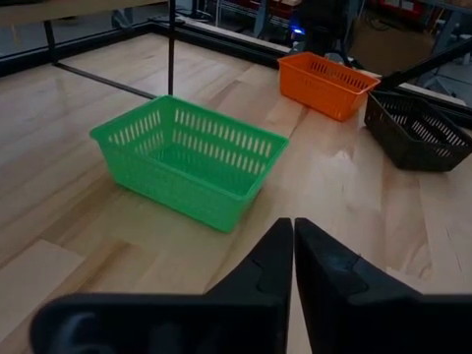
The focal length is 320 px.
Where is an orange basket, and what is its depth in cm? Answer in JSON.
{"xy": [321, 84], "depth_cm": 51.7}
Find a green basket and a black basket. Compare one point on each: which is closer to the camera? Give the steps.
Green basket: pixel (192, 157), depth: about 37.3 cm
Black basket: pixel (426, 144), depth: about 41.8 cm
Depths: 37.3 < 41.8
Answer: green basket
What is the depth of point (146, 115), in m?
0.337
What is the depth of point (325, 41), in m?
0.632
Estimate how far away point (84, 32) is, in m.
0.578
